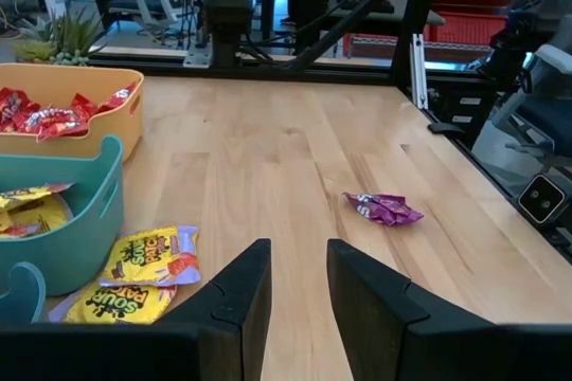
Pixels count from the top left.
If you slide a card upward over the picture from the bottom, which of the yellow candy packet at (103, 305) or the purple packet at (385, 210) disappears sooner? the yellow candy packet
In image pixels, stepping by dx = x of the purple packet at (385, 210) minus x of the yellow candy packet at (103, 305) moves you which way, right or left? right
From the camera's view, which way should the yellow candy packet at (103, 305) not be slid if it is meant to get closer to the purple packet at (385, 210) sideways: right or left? left
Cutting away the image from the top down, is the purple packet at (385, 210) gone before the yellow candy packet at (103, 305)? yes
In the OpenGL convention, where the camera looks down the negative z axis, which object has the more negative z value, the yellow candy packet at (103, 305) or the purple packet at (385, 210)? the purple packet
